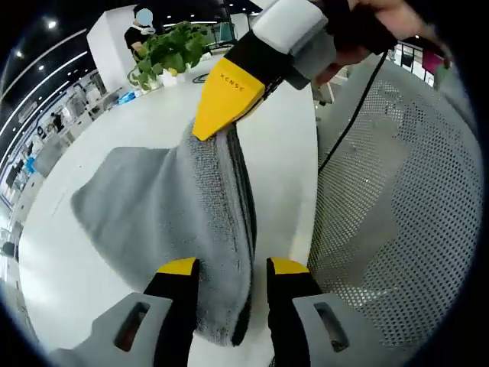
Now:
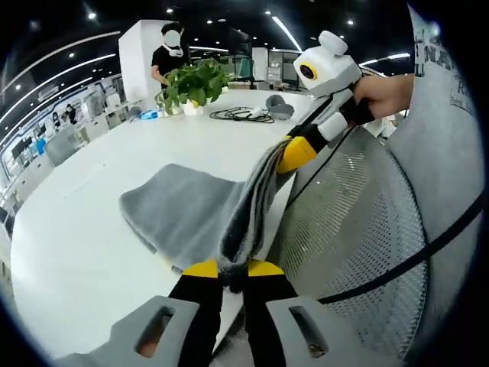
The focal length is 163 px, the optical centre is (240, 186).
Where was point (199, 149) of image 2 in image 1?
[181, 118]
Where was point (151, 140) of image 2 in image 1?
[127, 122]
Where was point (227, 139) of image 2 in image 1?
hidden
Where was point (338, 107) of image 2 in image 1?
moved
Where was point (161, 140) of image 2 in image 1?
[138, 119]
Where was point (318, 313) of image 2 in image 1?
on the gripper
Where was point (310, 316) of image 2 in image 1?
on the gripper
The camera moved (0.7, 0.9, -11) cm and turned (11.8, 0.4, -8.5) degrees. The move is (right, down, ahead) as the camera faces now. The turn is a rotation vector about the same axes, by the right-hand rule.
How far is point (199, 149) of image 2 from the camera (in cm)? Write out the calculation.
In image 1: (181, 118)
Lens distortion: too large to triangulate
Depth ≈ 47.2 cm
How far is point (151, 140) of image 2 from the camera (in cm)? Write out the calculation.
In image 1: (127, 122)
Lens distortion: too large to triangulate
Depth ≈ 56.2 cm
